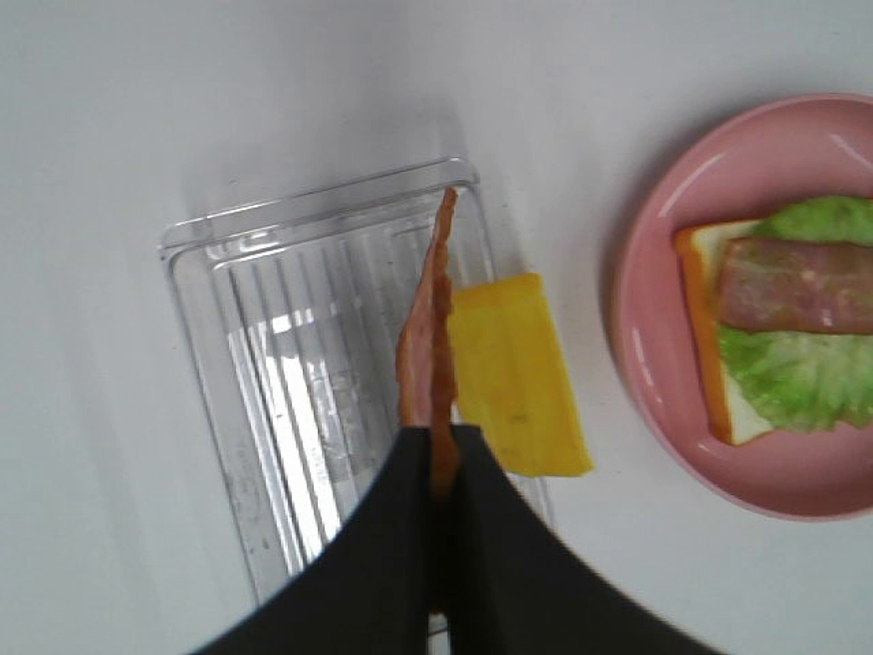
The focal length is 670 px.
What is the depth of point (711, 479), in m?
0.330
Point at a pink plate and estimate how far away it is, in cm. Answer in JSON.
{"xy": [795, 149], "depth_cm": 34.6}
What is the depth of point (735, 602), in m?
0.363
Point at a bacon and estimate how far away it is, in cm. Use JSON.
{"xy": [778, 285], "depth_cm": 31.9}
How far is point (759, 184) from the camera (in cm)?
34.7
